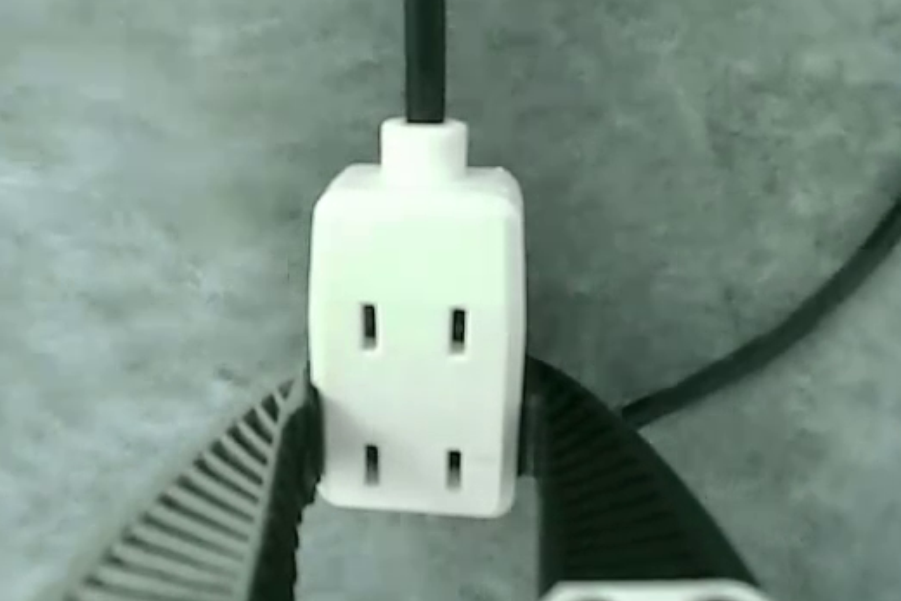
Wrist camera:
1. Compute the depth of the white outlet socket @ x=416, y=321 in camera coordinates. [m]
Approximately 0.108 m.
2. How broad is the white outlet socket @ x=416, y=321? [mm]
The white outlet socket @ x=416, y=321: about 30 mm.
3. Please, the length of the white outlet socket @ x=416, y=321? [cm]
5.6 cm end to end.
